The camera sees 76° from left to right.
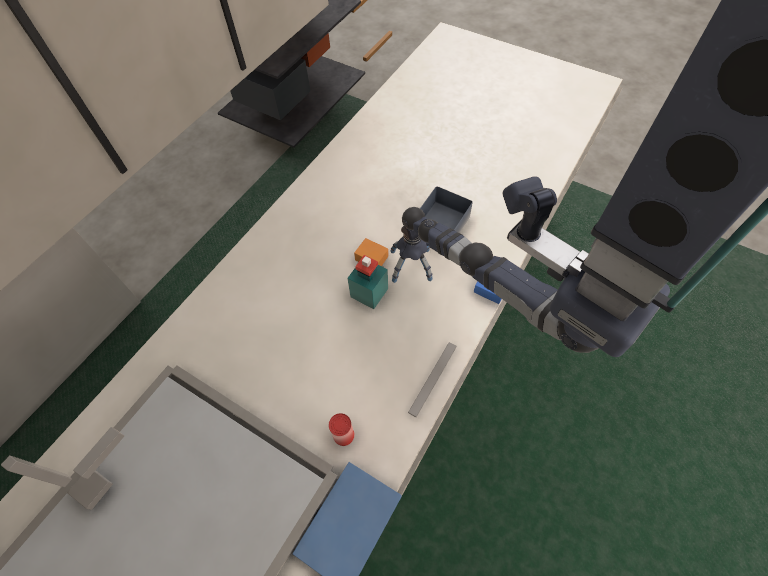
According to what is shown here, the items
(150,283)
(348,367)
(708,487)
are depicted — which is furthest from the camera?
(150,283)

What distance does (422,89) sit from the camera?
234.2 centimetres

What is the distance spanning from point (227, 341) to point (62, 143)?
983 mm

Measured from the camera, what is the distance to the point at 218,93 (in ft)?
7.808

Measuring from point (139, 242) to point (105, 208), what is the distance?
1.352 feet

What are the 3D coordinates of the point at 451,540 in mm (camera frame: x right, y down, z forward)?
(299, 1120, 2177)

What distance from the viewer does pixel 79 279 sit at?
240.7 centimetres

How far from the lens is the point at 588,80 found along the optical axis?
2.349 meters

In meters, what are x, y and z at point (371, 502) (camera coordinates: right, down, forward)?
(-0.035, 0.605, 1.385)

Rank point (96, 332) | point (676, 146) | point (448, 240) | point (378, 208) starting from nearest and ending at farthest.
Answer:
1. point (676, 146)
2. point (448, 240)
3. point (378, 208)
4. point (96, 332)

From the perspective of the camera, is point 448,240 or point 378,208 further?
point 378,208

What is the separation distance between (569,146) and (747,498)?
1.792m

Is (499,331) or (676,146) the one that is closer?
(676,146)

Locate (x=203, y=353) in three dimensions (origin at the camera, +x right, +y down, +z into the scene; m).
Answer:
(-0.610, 0.221, 1.660)

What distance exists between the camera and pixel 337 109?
3670 millimetres

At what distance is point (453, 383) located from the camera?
158.6 cm

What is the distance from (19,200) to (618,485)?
108.25 inches

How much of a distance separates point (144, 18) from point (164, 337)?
1.231 metres

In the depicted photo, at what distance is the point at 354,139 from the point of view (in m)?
2.177

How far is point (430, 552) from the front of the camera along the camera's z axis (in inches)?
84.84

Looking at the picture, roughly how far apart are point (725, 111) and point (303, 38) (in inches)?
109.39

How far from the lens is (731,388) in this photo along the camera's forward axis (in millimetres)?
2504

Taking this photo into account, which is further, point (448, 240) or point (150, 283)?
point (150, 283)
